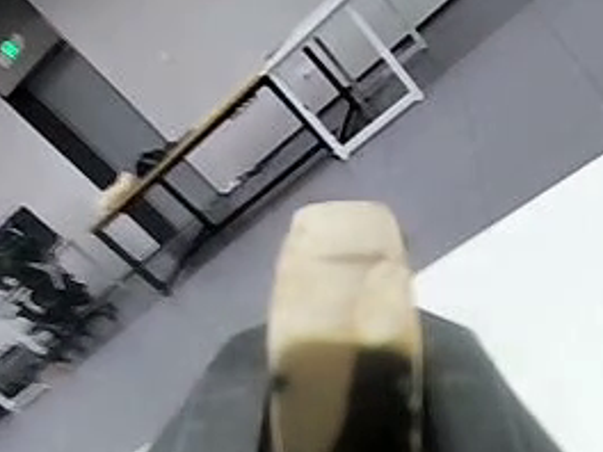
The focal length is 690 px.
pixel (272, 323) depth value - 7 cm
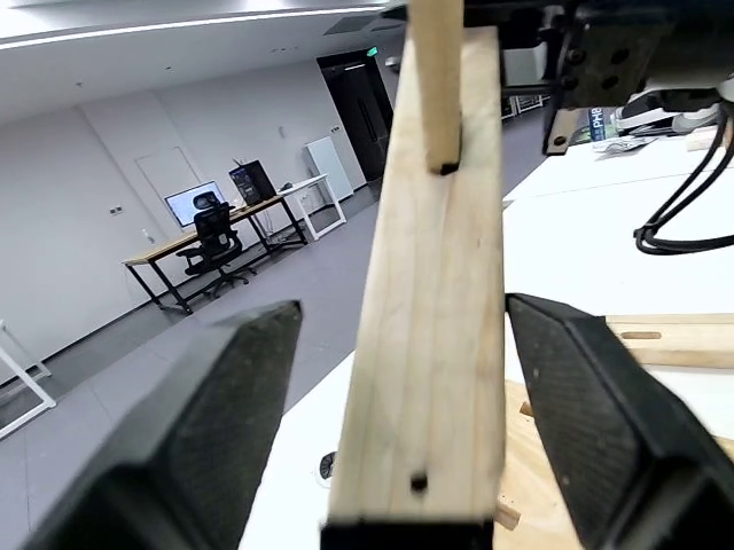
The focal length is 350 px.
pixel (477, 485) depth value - 7 cm
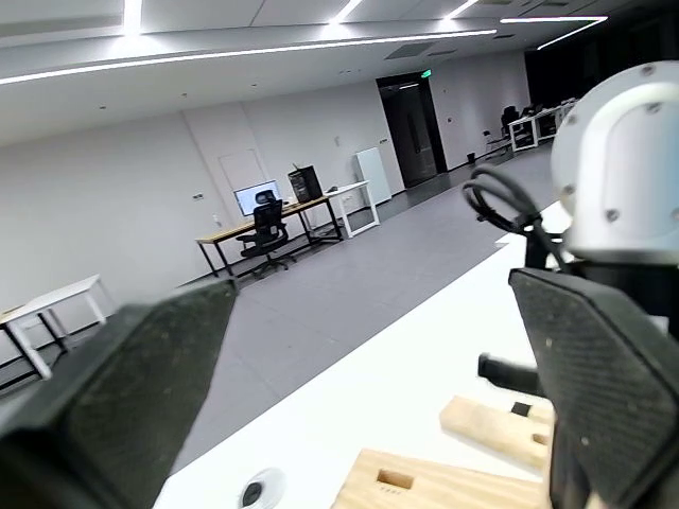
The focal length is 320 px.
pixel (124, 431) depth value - 6 cm
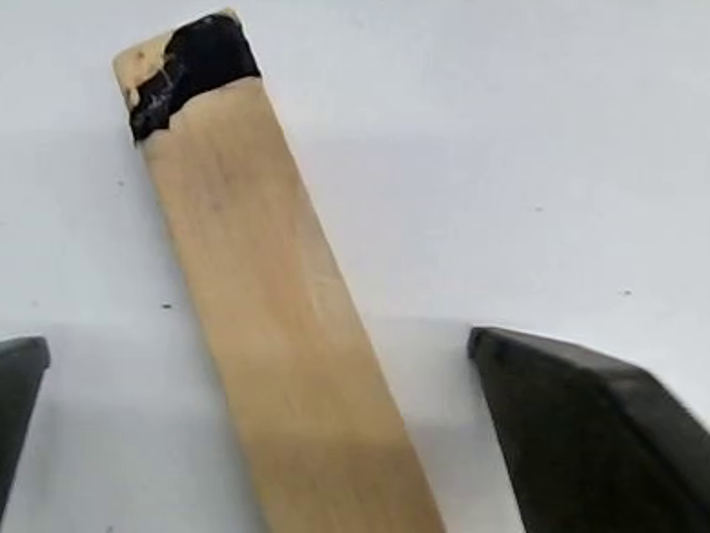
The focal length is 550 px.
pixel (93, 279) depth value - 11 cm
